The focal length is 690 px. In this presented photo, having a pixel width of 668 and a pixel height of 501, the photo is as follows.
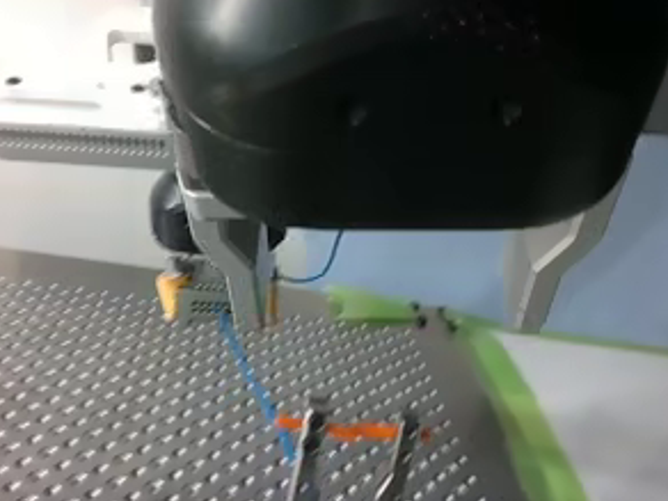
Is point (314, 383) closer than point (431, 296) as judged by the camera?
Yes

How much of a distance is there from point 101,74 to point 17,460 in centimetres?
22.9

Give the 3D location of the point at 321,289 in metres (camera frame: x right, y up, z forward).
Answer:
(-0.012, -0.038, 0.668)

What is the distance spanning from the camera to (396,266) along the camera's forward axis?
77.8cm

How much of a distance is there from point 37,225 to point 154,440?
0.381 meters

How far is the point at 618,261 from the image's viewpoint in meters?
0.846

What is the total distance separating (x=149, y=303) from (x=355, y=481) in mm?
253

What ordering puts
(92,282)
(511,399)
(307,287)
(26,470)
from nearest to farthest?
(26,470) < (511,399) < (92,282) < (307,287)

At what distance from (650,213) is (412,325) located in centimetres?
47.1

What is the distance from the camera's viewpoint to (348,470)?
41.8 centimetres

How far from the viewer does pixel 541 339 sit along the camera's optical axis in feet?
2.229

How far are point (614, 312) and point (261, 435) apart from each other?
493 millimetres

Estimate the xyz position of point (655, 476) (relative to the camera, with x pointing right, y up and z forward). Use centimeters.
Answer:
(22.7, -16.0, 48.7)

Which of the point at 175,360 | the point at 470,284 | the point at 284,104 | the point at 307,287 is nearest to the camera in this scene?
the point at 284,104

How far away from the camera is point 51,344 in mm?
488

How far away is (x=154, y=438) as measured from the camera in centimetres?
41.2

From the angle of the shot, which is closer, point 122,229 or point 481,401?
point 481,401

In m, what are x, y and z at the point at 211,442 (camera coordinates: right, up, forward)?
(-0.074, -0.117, 0.417)

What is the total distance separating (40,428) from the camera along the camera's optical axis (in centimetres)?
40.0

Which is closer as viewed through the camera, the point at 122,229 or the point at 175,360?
the point at 175,360

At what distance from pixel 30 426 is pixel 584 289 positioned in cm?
61.3

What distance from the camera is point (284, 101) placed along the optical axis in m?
0.078

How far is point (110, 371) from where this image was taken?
0.469 m
